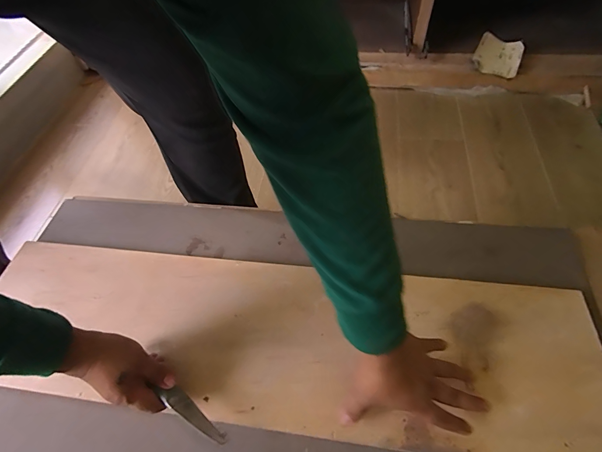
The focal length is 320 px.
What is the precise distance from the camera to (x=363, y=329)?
0.306 m

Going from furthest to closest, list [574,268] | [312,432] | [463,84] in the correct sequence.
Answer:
[463,84] → [574,268] → [312,432]

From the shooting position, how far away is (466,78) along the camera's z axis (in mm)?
1108

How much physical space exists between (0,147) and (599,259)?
58.23 inches

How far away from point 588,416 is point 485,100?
3.121 feet

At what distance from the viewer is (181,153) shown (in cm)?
57.5

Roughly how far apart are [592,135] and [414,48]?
0.601 meters

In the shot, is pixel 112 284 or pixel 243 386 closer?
pixel 243 386

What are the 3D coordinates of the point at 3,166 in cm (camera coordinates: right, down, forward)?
(-87.1, -17.4, 93.5)

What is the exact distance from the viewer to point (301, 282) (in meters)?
0.526

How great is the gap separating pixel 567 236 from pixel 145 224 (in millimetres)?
776

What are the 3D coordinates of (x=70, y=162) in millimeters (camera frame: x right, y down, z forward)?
(-784, -216, 1085)

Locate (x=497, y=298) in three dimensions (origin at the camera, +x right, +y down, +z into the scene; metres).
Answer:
(0.297, 0.109, 0.484)

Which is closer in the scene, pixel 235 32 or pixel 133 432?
pixel 235 32

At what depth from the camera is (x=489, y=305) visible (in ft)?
1.576

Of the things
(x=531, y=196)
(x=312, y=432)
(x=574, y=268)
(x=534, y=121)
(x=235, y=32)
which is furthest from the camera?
(x=534, y=121)

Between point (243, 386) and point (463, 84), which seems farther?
point (463, 84)

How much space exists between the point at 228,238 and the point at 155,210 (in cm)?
17.9

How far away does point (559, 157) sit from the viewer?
916 mm

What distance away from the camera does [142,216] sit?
0.658m

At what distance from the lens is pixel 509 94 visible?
1052mm

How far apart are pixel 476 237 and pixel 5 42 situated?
237.6 centimetres

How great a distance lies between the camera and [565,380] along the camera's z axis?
421 millimetres
